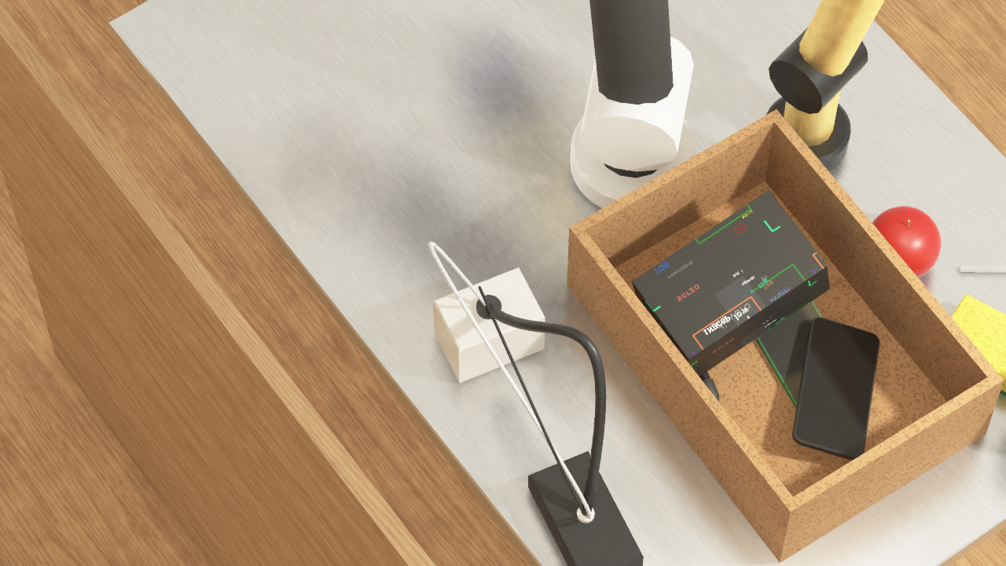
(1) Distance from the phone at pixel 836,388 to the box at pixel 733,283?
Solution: About 0.15 m
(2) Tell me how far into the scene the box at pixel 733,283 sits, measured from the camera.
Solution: About 2.85 m
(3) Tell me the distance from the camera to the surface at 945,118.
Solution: About 3.08 m
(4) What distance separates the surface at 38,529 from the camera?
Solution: About 3.52 m
